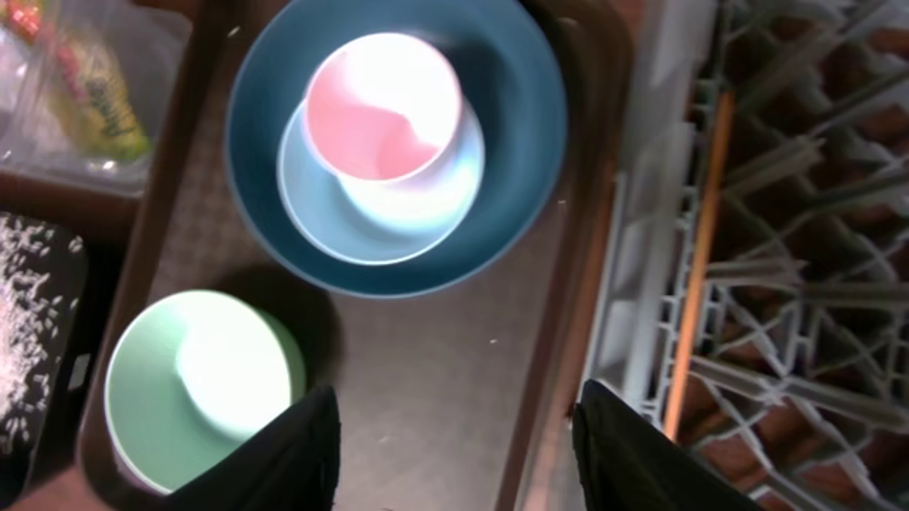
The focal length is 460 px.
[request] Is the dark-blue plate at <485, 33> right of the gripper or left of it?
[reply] right
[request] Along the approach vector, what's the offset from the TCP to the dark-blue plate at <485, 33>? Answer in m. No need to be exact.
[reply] 0.24
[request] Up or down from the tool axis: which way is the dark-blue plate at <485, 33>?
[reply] up
